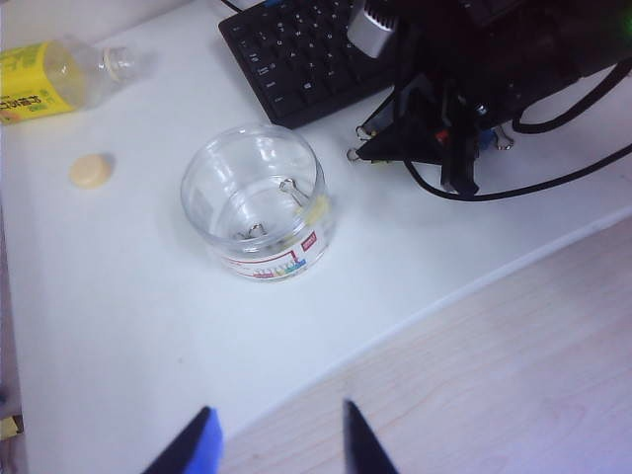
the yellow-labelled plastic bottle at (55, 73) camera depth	16.7 in
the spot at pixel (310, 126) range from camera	16.0 in
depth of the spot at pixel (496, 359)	13.6 in
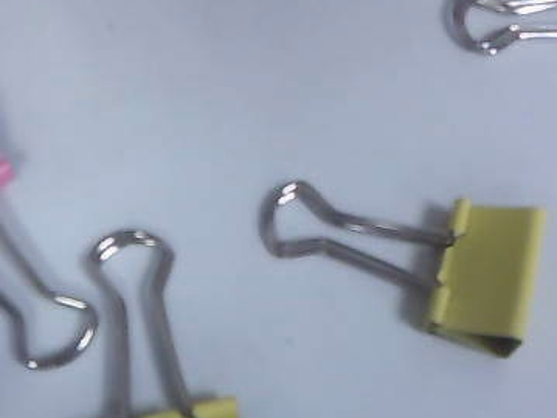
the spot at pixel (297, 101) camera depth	5.7 in
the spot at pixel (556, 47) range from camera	6.3 in
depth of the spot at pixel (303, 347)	4.9 in
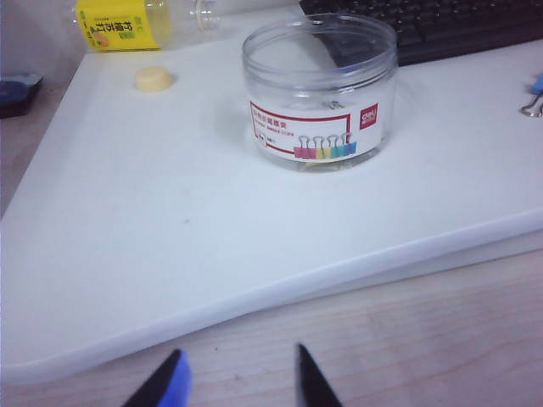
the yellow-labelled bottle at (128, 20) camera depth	16.8 in
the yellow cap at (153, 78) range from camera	14.5 in
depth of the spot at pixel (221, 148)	11.4 in
